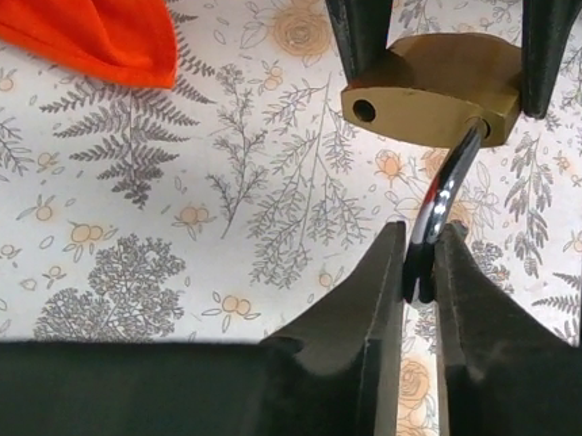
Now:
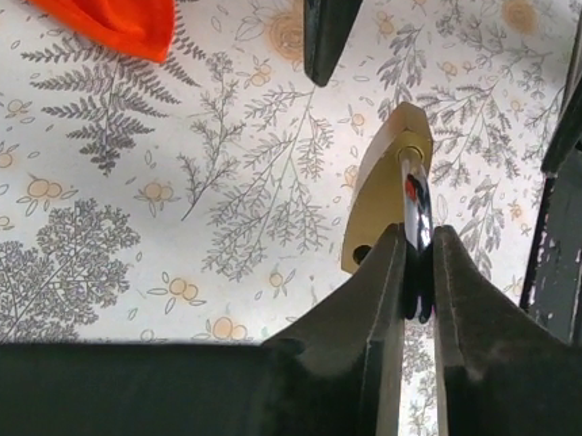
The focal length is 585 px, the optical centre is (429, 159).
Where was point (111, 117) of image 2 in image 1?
[135, 151]
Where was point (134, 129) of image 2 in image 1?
[159, 158]
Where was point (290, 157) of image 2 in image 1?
[317, 155]
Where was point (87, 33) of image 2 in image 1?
[96, 74]
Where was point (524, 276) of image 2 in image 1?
out of view
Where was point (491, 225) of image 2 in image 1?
[539, 183]
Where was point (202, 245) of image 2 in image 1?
[246, 259]
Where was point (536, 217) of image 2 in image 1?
out of view
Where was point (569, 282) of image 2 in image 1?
out of view
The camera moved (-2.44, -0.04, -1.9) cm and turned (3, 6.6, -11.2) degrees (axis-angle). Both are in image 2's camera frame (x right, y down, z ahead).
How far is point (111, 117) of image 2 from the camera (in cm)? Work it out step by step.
Match in image 1: (135, 151)
Lens distortion: small
With the camera's turn undone = (135, 151) rotated by (-3, -6.6, 11.2) degrees = (51, 114)
Parallax in x = 51 − 111 = -60 px
Pixels from centre = 51 − 429 = -378 px
Depth = (focal length × move right − pixels from centre × move ahead) ÷ parallax = (585 × (-2.44) − (-378) × (-1.9)) ÷ (-60) = (-1427.4 − 718.2) ÷ (-60) = -2145.6 ÷ (-60) = 35.8 cm
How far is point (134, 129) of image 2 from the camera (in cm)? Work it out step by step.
Match in image 1: (159, 158)
Lens distortion: small
With the camera's turn undone = (159, 158) rotated by (-3, -6.6, 11.2) degrees = (76, 127)
Parallax in x = 76 − 134 = -58 px
Pixels from centre = 76 − 429 = -353 px
Depth = (focal length × move right − pixels from centre × move ahead) ÷ parallax = (585 × (-2.44) − (-353) × (-1.9)) ÷ (-58) = (-1427.4 − 670.7) ÷ (-58) = -2098.1 ÷ (-58) = 36.2 cm
